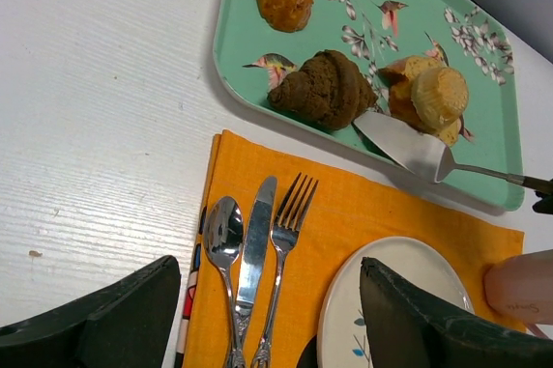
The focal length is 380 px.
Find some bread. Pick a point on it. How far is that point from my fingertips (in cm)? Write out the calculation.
Where the fingertips would meet: pixel (268, 265), depth ≈ 14.9 cm
Bread: pixel (285, 7), depth ≈ 35.5 cm
Ahead = object depth − fingertip depth = 35.5 − 14.9 = 20.6 cm
Right of the fingertips ≈ 0.9 cm
Down from the fingertips ≈ -22.0 cm
Total distance = √(ahead² + right² + down²) = √(20.6² + 0.9² + (-22.0)²) = 30.2 cm
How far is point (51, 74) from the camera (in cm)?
26.3
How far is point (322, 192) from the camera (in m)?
0.35
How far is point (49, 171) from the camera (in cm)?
25.0
